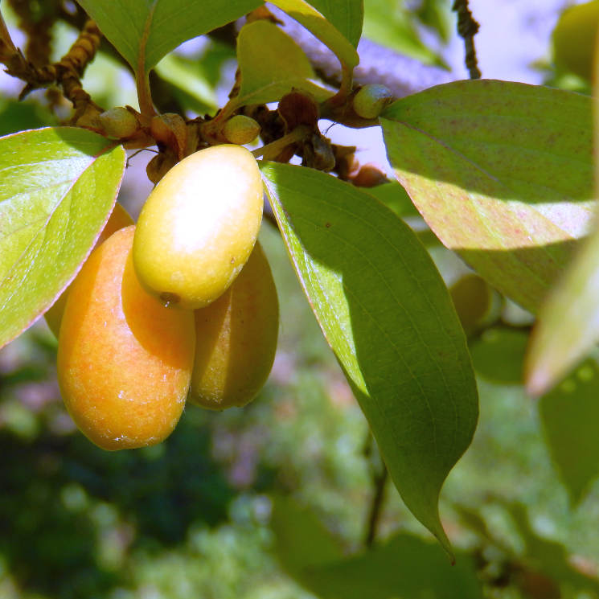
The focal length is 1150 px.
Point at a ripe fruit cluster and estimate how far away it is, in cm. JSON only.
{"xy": [170, 307], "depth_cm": 11.1}
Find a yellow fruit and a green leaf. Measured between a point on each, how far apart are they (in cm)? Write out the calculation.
Yellow fruit: at (123, 352), depth ≈ 11.5 cm
Green leaf: at (383, 326), depth ≈ 11.1 cm
Gap in the image plane ≈ 2.5 cm
Depth gap = 11.5 - 11.1 = 0.4 cm
Total distance = √(gap in the image plane² + depth gap²) = √(2.5² + 0.4²) = 2.5 cm
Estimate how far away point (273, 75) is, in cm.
11.9
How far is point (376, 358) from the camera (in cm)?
11.1
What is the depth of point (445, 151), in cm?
11.1
